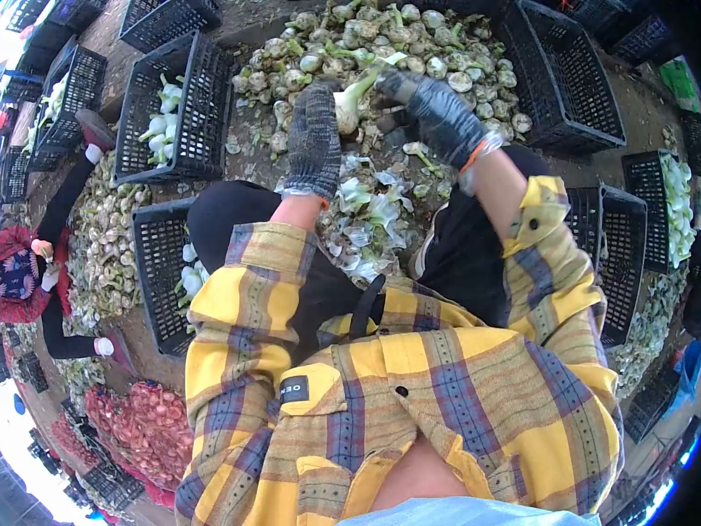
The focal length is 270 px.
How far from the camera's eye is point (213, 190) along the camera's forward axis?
0.980 feet

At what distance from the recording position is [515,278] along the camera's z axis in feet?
0.912

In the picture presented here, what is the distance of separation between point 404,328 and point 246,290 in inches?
8.51

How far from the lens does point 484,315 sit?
37.0 cm

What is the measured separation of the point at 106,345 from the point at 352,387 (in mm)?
1262

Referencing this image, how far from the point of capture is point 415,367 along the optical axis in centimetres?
24.5

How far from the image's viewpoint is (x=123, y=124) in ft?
1.689

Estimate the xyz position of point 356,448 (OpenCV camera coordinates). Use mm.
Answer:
(9, 154, 185)

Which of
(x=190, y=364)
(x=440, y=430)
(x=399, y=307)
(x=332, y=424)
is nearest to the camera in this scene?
(x=440, y=430)

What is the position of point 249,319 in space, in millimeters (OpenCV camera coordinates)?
(-96, 55, 241)

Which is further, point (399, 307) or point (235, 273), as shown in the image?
point (399, 307)

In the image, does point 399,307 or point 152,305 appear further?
point 152,305

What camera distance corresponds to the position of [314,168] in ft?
0.836

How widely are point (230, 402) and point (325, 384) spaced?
0.090 meters

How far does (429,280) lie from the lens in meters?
0.416

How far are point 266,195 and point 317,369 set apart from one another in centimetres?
21.8

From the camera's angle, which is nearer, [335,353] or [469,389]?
[469,389]

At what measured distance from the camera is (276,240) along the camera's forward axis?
0.263 m

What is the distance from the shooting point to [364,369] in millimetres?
251

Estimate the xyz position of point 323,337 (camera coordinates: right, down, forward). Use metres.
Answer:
(-0.036, 0.102, 0.358)

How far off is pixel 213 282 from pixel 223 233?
89 millimetres

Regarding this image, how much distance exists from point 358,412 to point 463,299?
0.807 feet

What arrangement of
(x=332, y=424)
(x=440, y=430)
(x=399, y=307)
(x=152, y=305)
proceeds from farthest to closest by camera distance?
(x=152, y=305) > (x=399, y=307) > (x=332, y=424) > (x=440, y=430)
